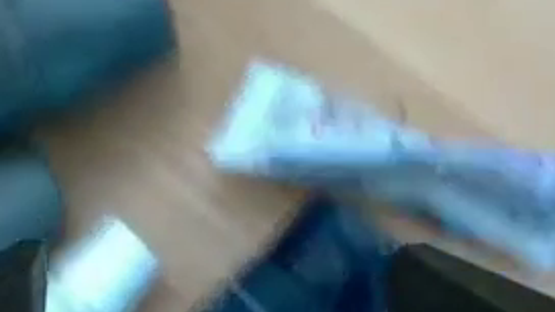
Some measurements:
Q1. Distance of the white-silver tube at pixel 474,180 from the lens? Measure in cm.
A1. 13.8

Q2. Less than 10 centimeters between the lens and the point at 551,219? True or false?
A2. false

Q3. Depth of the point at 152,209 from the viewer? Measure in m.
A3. 0.146

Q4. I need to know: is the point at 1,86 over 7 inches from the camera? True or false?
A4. false

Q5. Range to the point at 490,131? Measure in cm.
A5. 16.1

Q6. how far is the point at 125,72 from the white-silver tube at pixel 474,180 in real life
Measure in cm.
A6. 7.2

